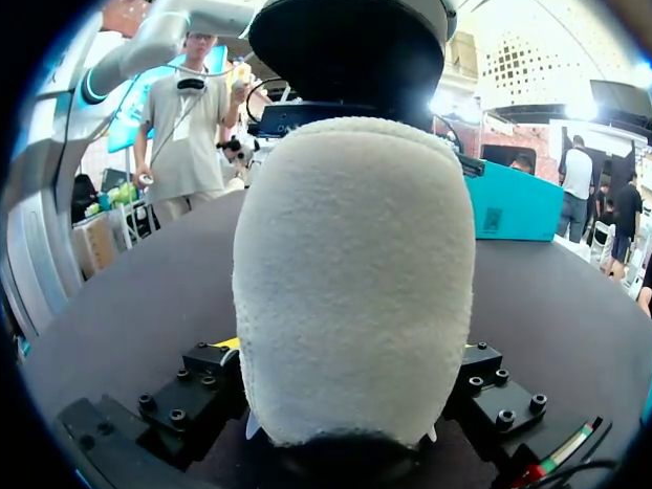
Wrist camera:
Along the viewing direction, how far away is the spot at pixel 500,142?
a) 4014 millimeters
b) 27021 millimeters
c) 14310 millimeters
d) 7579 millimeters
a
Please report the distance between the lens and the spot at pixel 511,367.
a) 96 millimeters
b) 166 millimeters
a
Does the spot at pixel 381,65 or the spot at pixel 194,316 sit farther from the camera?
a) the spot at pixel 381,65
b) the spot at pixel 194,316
b
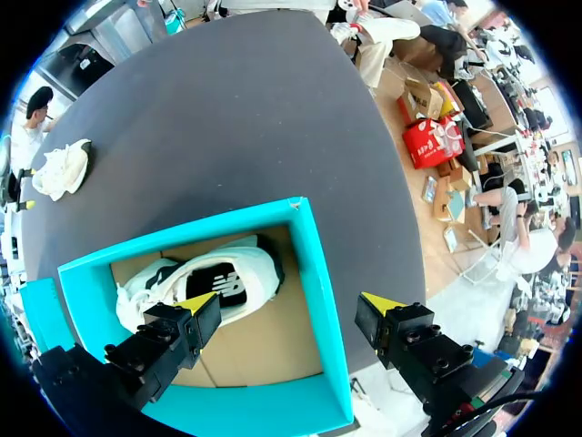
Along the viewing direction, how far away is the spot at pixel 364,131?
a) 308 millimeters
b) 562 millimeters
a
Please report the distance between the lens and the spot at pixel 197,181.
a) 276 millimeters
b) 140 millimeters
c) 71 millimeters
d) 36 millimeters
a
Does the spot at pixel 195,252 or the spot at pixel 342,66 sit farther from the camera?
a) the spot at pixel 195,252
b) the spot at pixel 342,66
b
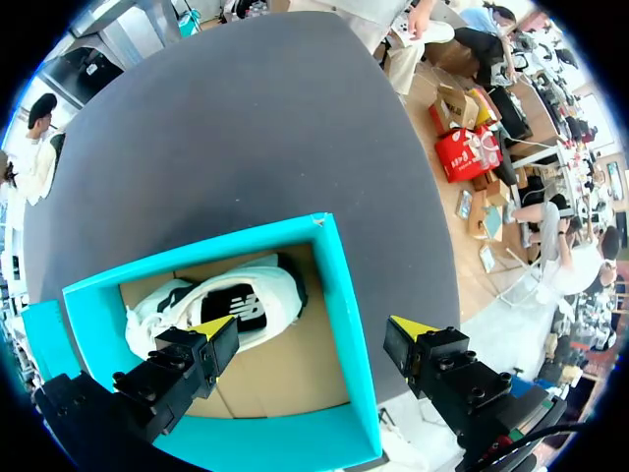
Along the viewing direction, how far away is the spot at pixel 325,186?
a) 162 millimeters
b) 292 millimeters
b
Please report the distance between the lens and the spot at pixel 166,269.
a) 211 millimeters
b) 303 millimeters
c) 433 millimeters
a
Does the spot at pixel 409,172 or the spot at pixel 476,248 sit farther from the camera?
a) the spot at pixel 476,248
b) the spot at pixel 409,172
a
